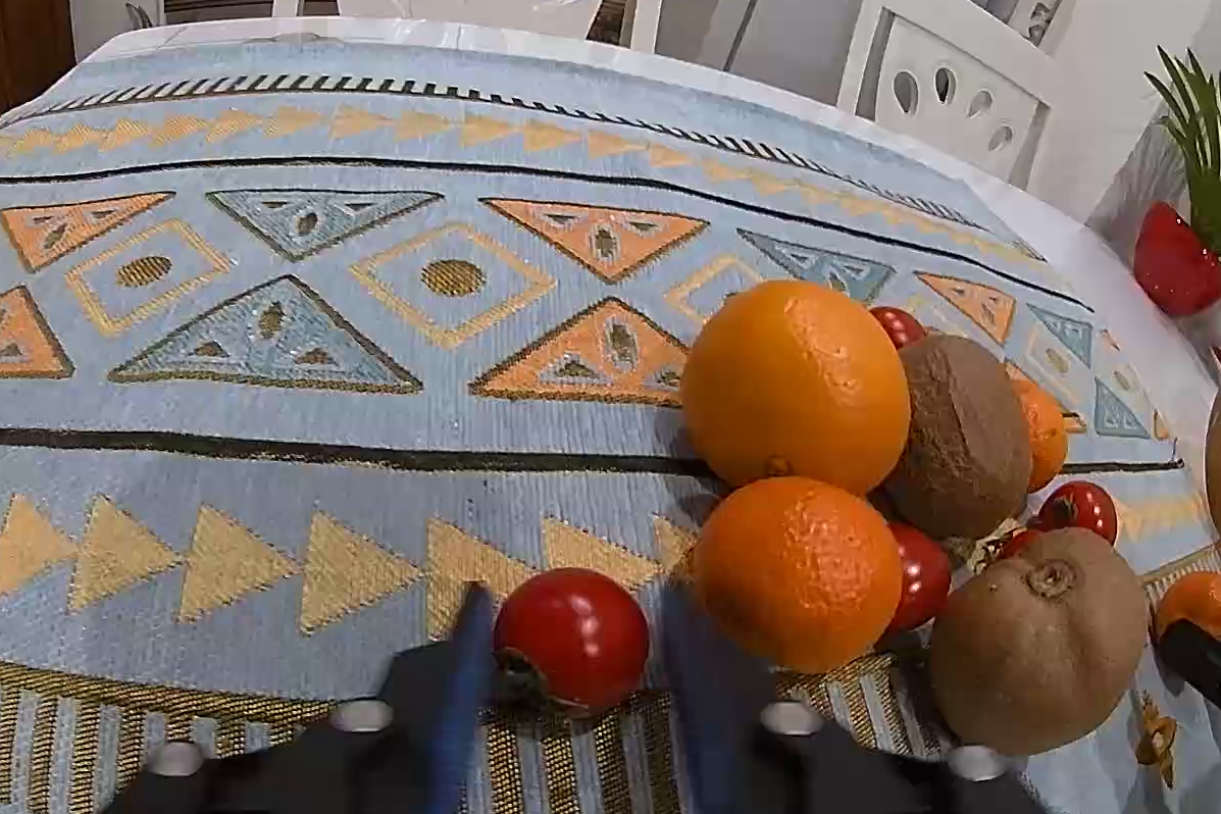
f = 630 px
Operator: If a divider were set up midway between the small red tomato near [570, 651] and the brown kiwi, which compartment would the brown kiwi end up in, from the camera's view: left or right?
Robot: Right.
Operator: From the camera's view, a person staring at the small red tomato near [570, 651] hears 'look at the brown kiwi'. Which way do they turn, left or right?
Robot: Right.
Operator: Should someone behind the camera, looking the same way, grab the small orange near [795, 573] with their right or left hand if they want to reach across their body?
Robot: Left.
